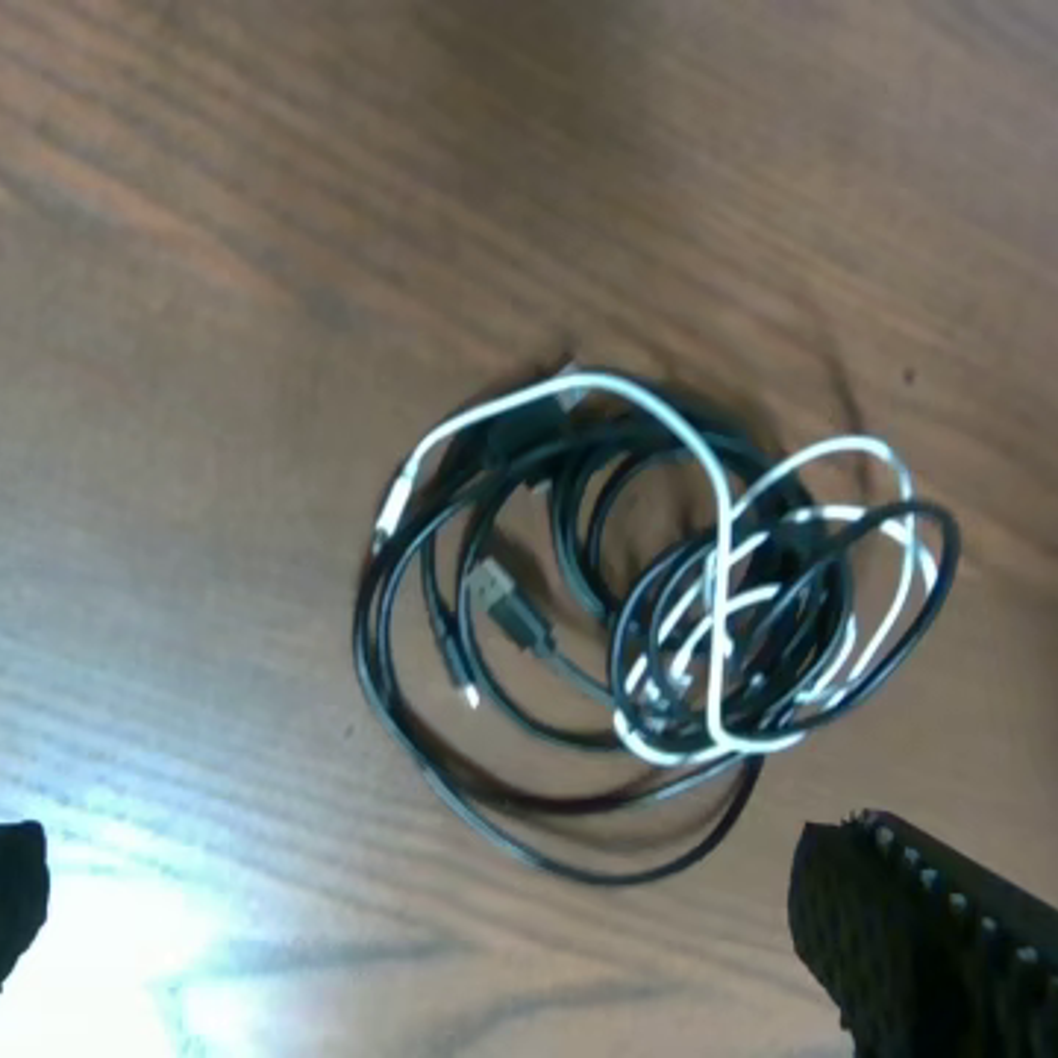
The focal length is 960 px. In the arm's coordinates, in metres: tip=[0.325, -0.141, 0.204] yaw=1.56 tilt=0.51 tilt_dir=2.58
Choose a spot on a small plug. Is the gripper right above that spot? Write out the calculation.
Small plug: pixel (498, 598)
Spot straight below the gripper: (229, 616)
Error right in the image: about 0.089 m
Error up in the image: about 0.005 m
Image right, in the arm's axes = (cos(yaw), sin(yaw)) = (cos(1.56), sin(1.56)) = (0.011, 1.000)
Image up, in the arm's axes = (-sin(yaw), cos(yaw)) = (-1.000, 0.011)
Move = error right * image right + error up * image up = 0.089 * (0.011, 1.000) + 0.005 * (-1.000, 0.011) = (-0.004, 0.089) m
New position = tip + move = (0.325, -0.141) + (-0.004, 0.089) = (0.321, -0.052) m
Distance to move = sqrt((-0.004)^2 + 0.089^2) = 0.089 m
Lined up (within 0.02 m)? 0.089 >= 0.02, so no
